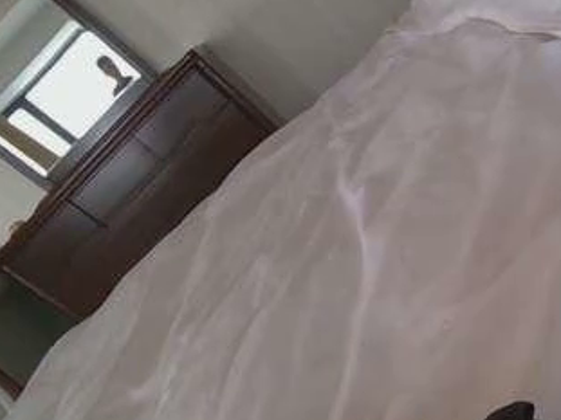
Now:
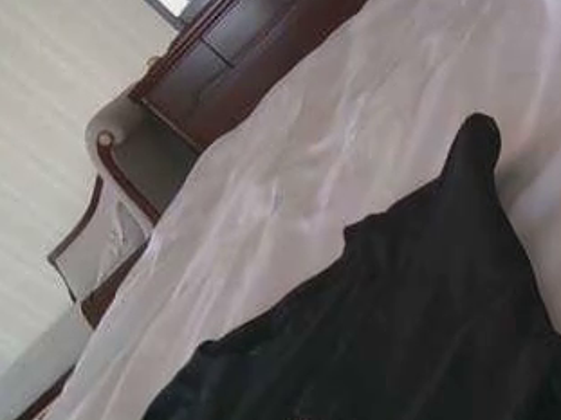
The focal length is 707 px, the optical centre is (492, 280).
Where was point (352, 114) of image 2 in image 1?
[174, 356]
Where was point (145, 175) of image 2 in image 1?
[7, 349]
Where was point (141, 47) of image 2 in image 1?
[5, 211]
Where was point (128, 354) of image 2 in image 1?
out of view
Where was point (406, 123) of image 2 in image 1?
[211, 402]
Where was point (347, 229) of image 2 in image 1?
out of view
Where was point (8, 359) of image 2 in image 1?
out of view
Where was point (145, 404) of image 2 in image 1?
out of view
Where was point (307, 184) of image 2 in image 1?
out of view
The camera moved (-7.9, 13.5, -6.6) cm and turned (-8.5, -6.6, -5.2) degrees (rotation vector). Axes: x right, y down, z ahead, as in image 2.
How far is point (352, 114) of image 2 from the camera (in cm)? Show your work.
Match in image 1: (174, 356)
Lens distortion: small
With the camera's turn undone = (174, 356) rotated by (8.5, 6.6, 5.2) degrees = (267, 226)
Shift in y = 226 - 114 = 112 px
Pixels from centre = 226 - 280 = -54 px
Depth = (focal length × move down - pixels from centre × move ahead) / shift = (707 × 13.5 - (-54) × (-6.6)) / 112 = (9544.5 - 356.4) / 112 = 9188.1 / 112 = 82.0 cm
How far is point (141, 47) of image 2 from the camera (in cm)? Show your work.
Match in image 1: (5, 211)
Lens distortion: too large to triangulate
Depth ≈ 313.5 cm
